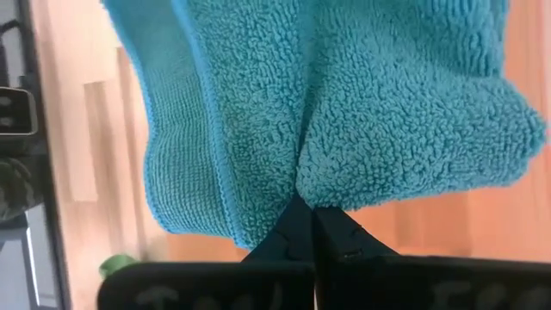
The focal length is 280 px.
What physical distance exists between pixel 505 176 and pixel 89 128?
0.307m

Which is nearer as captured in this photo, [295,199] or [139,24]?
[295,199]

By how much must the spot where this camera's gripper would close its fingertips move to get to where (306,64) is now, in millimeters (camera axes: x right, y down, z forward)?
(1, -54, 0)

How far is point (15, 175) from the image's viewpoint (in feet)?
0.869

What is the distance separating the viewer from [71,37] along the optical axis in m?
0.258

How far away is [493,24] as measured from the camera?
0.093 metres

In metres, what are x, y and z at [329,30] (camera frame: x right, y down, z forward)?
(0.021, -0.049, 0.109)

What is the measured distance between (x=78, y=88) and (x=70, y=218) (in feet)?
0.424

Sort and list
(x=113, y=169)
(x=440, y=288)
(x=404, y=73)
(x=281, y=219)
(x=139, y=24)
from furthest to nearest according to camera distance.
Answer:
(x=113, y=169)
(x=139, y=24)
(x=404, y=73)
(x=281, y=219)
(x=440, y=288)

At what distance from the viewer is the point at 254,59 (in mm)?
111

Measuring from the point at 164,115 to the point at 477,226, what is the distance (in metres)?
0.195

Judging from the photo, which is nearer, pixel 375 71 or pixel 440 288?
pixel 440 288

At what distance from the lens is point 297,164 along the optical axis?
0.104m

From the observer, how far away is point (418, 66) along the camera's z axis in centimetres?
10.2

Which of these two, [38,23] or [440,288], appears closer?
[440,288]

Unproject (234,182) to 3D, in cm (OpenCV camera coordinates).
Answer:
(-1.6, 1.0, 10.7)

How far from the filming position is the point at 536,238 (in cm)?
16.6

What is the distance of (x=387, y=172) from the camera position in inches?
3.89

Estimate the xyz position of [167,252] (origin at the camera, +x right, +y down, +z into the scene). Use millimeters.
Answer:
(-97, 86, 246)

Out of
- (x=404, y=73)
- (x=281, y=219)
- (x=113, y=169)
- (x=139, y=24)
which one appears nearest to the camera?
(x=281, y=219)

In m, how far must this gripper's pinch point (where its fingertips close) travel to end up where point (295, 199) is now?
0.011

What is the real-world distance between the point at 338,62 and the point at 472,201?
137 millimetres

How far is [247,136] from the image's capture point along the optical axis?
108 mm

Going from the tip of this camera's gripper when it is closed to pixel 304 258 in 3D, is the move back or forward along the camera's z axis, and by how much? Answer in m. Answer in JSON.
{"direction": "back", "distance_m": 0.047}

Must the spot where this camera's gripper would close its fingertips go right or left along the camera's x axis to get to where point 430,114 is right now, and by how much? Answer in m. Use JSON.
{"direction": "right", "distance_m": 0.044}

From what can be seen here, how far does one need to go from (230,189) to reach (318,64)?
6.0 cm

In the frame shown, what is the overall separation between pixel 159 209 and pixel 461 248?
183mm
